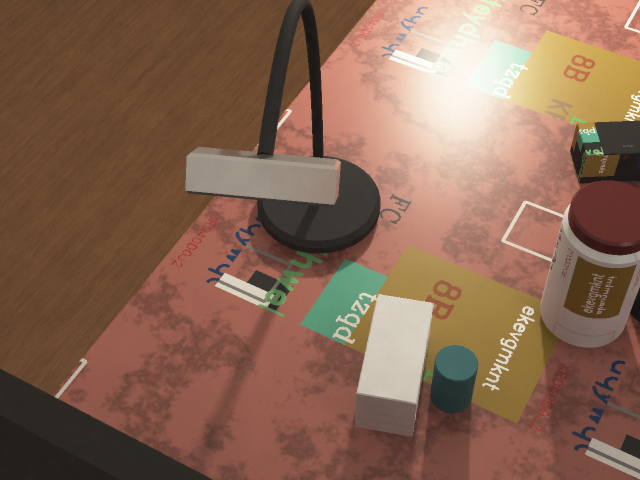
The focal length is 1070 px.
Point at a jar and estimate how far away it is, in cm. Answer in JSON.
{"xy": [594, 265], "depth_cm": 85.2}
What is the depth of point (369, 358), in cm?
87.2
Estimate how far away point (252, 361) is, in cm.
93.4
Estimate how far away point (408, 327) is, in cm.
89.2
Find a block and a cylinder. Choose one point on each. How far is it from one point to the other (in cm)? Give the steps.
Block: at (393, 365), depth ≈ 86.8 cm
Cylinder: at (453, 378), depth ≈ 86.2 cm
Offset in the image plane ≈ 4.9 cm
Depth offset = 86.8 − 86.2 = 0.6 cm
Total distance = √(offset in the image plane² + depth offset²) = √(4.9² + 0.6²) = 4.9 cm
